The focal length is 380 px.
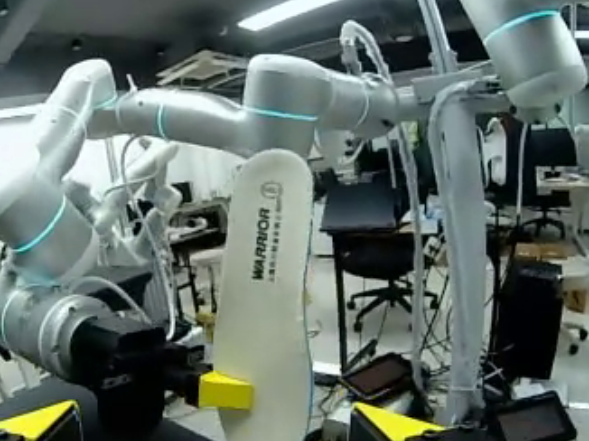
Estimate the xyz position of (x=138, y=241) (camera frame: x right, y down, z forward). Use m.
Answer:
(-0.832, 0.100, 1.925)

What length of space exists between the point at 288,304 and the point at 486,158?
2.680ft

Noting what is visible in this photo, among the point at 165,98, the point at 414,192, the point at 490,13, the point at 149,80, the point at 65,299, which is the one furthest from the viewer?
the point at 149,80

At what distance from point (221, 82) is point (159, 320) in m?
4.93

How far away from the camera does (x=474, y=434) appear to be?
75 mm

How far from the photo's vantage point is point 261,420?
26.1 centimetres

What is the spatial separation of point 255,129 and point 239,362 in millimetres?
390

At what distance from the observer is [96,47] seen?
447.6 centimetres

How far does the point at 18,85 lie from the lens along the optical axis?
353.9cm

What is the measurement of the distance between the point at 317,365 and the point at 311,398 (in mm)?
1893

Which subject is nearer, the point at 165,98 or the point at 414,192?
the point at 165,98

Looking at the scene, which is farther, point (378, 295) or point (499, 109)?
point (378, 295)

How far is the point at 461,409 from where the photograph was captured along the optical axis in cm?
97.1

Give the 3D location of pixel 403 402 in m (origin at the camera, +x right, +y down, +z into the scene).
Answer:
(0.373, 0.557, 1.090)

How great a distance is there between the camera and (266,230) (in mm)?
277

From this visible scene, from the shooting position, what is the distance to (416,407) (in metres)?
1.12

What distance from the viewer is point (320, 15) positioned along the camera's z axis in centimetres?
447.6

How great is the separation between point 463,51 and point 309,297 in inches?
157.58

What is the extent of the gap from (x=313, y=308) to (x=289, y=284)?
2.75 metres

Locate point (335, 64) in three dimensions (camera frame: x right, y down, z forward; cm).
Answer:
(71.7, -245.4, 566.0)

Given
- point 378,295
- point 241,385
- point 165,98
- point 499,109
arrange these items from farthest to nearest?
point 378,295 > point 499,109 > point 165,98 > point 241,385

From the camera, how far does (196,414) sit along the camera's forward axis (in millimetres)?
1601
